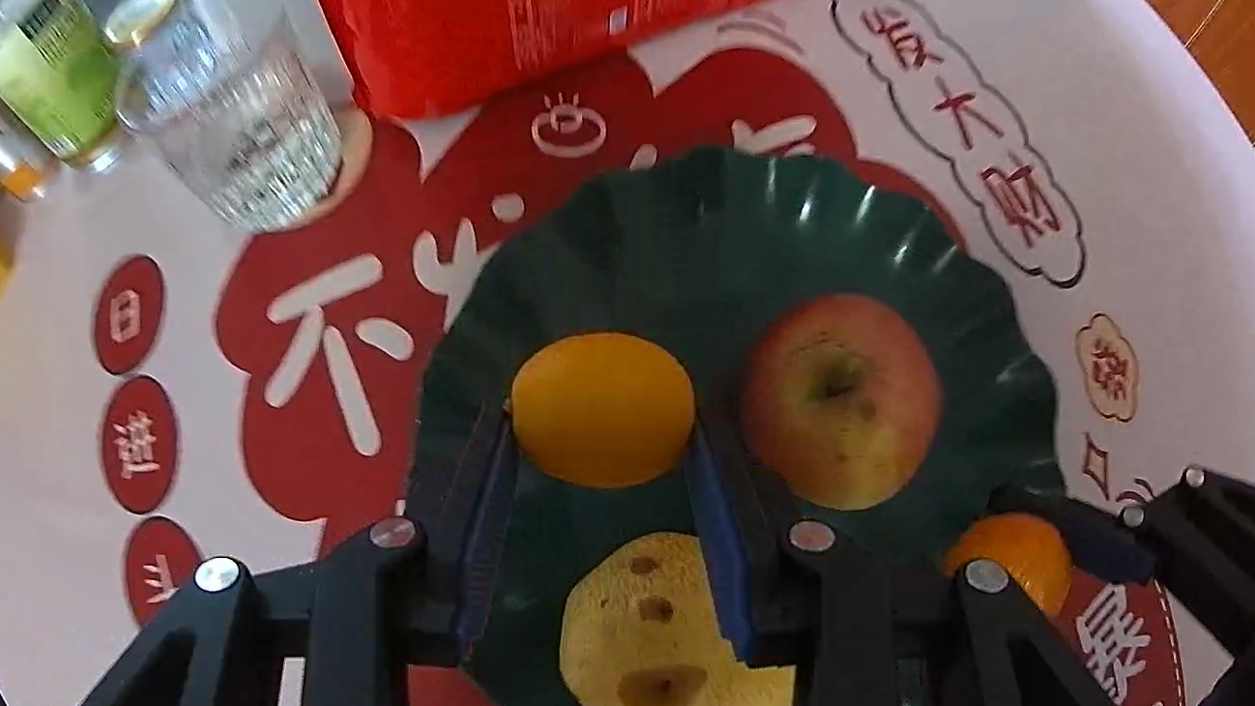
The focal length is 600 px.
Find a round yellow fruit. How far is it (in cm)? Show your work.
Location: (603, 410)
Edge pixels: (510, 410), (694, 410)
Apparent size = 694 - 510 = 184 px
True size: about 3.4 cm
Depth = focal length * true size / apparent size = 600 * 3.4 / 184 = 11.1 cm
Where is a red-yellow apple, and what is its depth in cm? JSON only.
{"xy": [839, 388], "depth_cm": 15.1}
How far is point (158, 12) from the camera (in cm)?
22.9
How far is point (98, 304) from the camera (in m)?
0.229
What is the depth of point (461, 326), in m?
0.197
